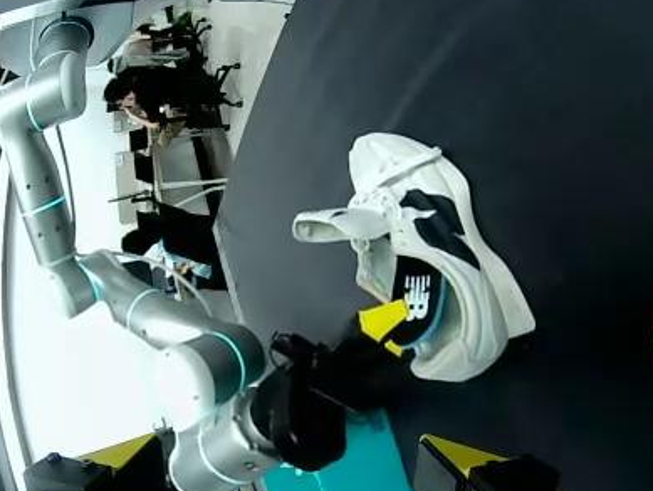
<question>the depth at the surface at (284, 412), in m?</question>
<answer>0.270 m</answer>
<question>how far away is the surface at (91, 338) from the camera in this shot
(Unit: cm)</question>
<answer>266.2 cm</answer>
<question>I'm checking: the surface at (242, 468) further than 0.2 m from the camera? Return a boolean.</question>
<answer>true</answer>
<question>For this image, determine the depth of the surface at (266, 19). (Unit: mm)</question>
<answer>2413 mm</answer>
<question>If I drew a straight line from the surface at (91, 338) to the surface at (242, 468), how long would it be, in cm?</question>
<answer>317.2 cm</answer>
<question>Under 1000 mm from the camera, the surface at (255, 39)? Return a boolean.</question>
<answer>false</answer>
